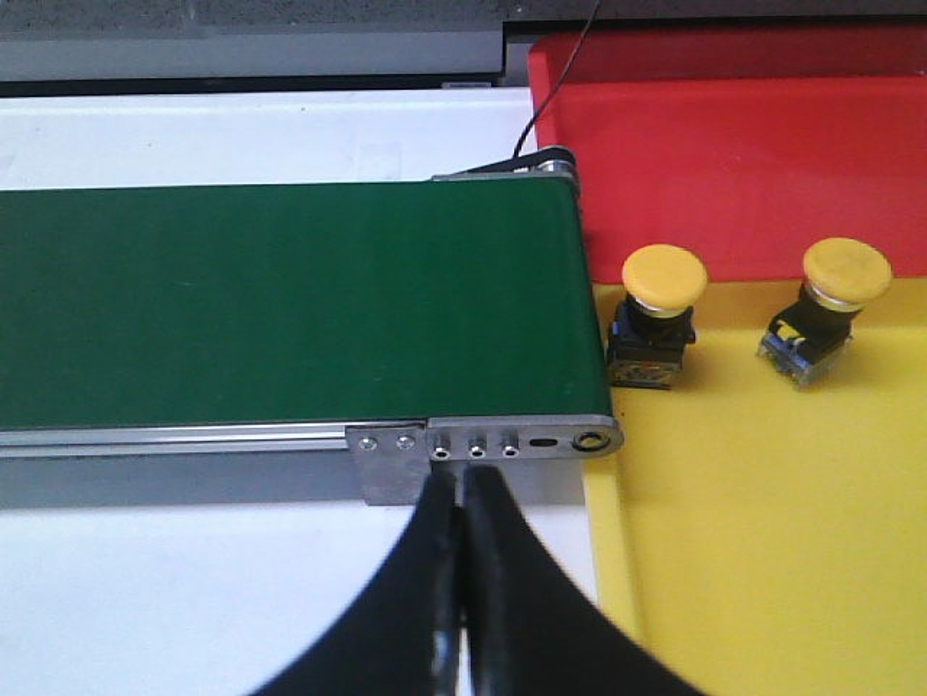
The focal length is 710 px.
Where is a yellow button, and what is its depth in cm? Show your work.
Location: (661, 274)
Opposite edges: (627, 258), (699, 294)
Apparent size = √((699 - 627)² + (294 - 258)²) = 80 px
Real size ≈ 3.6 cm
Distance = focal length · real size / apparent size = 710 · 3.6 / 80 = 31.9 cm
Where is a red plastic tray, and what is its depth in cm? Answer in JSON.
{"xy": [735, 144], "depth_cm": 50.6}
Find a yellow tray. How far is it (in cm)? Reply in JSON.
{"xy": [758, 511], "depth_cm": 33.3}
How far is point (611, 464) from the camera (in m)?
0.32
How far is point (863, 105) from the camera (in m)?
0.53
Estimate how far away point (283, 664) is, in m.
0.30
